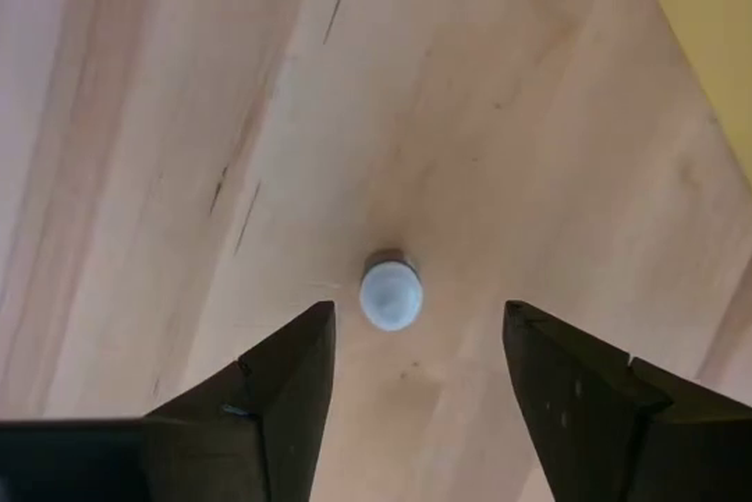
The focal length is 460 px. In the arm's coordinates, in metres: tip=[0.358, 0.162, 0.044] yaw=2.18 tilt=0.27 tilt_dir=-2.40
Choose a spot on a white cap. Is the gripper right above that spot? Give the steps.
White cap: pixel (390, 286)
Spot straight below the gripper: (427, 315)
Gap right in the image ~ -0.009 m
Gap up in the image ~ 0.008 m
Image right, in the arm's axes = (cos(yaw), sin(yaw)) = (cos(2.18), sin(2.18)) = (-0.572, 0.820)
Image up, in the arm's axes = (-sin(yaw), cos(yaw)) = (-0.820, -0.572)
Move = gap right * image right + gap up * image up = -0.009 * (-0.572, 0.820) + 0.008 * (-0.820, -0.572) = (-0.001, -0.012) m
Target = tip + move = (0.358, 0.162) + (-0.001, -0.012) = (0.357, 0.150) m
Distance to move = sqrt((-0.001)**2 + (-0.012)**2) = 0.012 m
Lined up (within 0.02 m)? 0.012 < 0.02, so yes
